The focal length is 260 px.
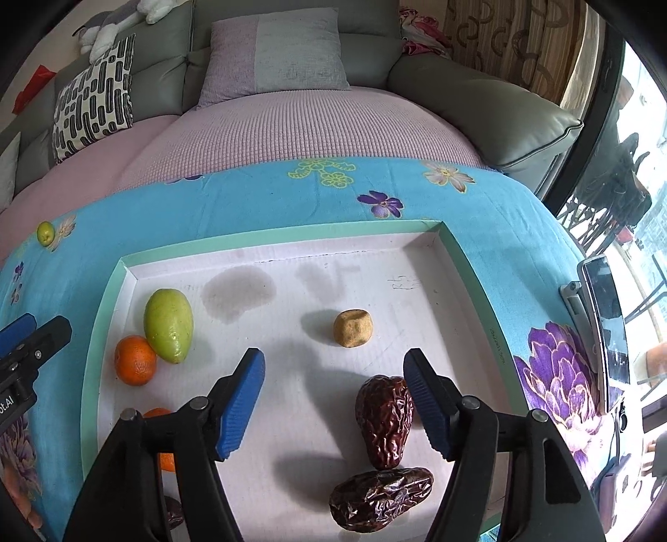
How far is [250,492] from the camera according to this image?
109 millimetres

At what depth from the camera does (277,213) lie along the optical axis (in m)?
0.240

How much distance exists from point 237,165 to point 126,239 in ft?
0.623

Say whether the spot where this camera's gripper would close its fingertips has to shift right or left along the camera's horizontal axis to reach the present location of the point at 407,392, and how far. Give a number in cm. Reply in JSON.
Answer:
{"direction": "right", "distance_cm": 3.9}

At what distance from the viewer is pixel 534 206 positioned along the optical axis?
0.290m

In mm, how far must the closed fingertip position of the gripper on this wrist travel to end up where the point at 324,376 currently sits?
33

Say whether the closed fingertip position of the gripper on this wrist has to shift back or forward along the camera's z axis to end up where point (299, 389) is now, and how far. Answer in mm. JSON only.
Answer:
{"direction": "forward", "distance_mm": 20}

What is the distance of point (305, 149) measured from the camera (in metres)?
0.339

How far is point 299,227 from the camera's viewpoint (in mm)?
190

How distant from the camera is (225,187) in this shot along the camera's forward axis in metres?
0.265

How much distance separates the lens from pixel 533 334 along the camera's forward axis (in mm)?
171

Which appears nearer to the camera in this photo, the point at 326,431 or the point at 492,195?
the point at 326,431

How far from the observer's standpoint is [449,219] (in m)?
0.250

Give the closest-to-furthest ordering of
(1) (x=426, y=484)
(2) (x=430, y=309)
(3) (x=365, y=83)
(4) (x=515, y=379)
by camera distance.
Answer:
1. (1) (x=426, y=484)
2. (4) (x=515, y=379)
3. (2) (x=430, y=309)
4. (3) (x=365, y=83)

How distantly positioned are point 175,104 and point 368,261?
91.8cm

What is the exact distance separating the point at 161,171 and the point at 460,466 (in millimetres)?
472

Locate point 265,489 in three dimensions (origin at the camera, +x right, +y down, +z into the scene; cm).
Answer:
(-3.9, 11.9, 11.2)

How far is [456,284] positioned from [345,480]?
0.166m

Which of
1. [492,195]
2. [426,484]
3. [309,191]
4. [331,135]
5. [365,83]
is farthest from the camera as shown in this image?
[365,83]

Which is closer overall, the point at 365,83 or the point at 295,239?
the point at 295,239

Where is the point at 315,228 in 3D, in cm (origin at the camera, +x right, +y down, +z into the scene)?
(-1.3, -4.5, 19.3)

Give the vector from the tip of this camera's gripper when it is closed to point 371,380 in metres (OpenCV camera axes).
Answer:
(0.020, 0.014, 0.003)

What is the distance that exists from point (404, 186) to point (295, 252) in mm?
164

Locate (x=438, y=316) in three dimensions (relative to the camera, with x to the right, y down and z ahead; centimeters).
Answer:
(8.1, 2.3, 18.2)

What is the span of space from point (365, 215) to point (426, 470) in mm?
220

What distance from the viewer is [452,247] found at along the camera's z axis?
0.195 meters

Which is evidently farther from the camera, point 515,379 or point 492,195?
point 492,195
